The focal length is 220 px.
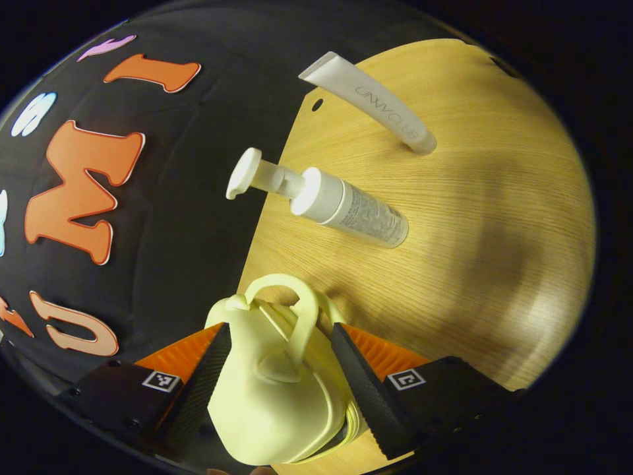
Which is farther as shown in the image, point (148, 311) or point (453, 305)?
point (148, 311)

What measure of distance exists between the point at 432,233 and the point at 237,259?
0.495m

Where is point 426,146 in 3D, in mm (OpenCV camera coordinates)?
(123, -109, 186)

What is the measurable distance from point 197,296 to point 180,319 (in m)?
0.096

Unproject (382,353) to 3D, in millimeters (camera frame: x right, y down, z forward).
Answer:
(40, 71, 97)

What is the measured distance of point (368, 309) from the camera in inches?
8.43

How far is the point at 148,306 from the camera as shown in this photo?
0.396m

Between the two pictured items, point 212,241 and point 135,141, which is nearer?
point 135,141

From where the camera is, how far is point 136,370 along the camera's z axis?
4.7 centimetres

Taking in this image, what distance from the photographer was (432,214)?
0.183 m

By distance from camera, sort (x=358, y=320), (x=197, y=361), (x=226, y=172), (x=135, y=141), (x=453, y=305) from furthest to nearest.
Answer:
1. (x=226, y=172)
2. (x=135, y=141)
3. (x=358, y=320)
4. (x=453, y=305)
5. (x=197, y=361)

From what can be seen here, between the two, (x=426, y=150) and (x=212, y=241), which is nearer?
(x=426, y=150)

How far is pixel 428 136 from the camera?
0.178 meters

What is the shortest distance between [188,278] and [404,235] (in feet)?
1.696

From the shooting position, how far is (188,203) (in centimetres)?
45.3

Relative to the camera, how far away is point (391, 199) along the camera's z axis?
0.227 metres

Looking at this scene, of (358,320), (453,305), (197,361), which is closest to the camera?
(197,361)

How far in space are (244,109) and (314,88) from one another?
23.7cm

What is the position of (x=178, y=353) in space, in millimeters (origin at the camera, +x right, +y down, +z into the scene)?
(-70, 71, 78)

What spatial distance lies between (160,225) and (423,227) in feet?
1.764

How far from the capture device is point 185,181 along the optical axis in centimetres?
43.6

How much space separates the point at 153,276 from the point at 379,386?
1.825ft

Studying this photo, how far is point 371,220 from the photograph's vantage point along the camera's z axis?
0.578 feet
